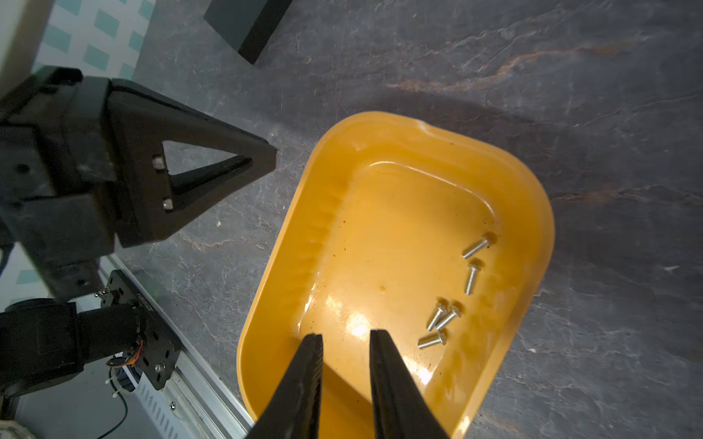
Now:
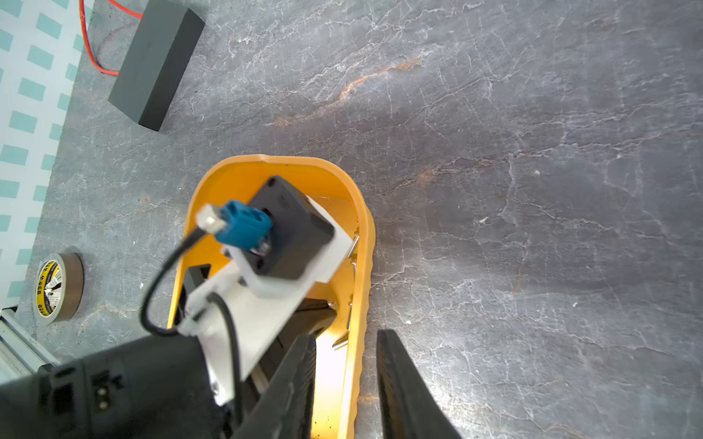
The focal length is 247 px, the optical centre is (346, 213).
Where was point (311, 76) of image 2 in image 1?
[462, 37]
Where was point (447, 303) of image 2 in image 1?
[590, 346]
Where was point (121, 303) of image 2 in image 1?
[196, 235]
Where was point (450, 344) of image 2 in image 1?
[583, 388]
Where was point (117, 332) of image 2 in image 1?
[189, 261]
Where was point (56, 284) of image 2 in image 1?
hidden
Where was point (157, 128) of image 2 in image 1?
[253, 61]
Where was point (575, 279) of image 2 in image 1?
out of view
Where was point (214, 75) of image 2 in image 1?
[330, 11]
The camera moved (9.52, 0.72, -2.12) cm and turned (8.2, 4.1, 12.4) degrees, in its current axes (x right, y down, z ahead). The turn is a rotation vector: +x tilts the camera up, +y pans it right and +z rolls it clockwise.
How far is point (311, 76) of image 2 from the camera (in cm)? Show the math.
Match in image 1: (462, 37)
Lens distortion: small, but non-square pixels can throw off triangulation
Depth by eye ≈ 26.8 cm
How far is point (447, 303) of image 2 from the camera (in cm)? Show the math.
Match in image 1: (590, 346)
Lens distortion: small, but non-square pixels can throw off triangulation
Depth by eye ≈ 19.2 cm
